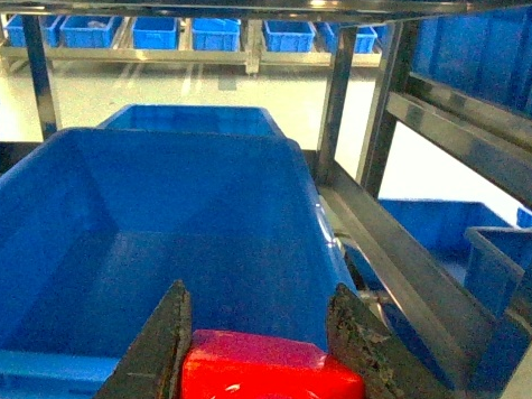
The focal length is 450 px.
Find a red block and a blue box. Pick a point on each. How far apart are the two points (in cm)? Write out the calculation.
Red block: at (259, 393), depth ≈ 7.2 cm
Blue box: at (210, 119), depth ≈ 107.6 cm
Difference in the image plane ≈ 21.8 cm
Depth difference = 107.6 - 7.2 = 100.4 cm
Total distance = √(difference in the image plane² + depth difference²) = √(21.8² + 100.4²) = 102.7 cm
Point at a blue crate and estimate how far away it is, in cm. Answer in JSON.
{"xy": [85, 242], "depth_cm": 65.4}
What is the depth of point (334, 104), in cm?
101.5
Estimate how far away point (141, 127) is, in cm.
105.2
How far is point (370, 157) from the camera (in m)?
1.01
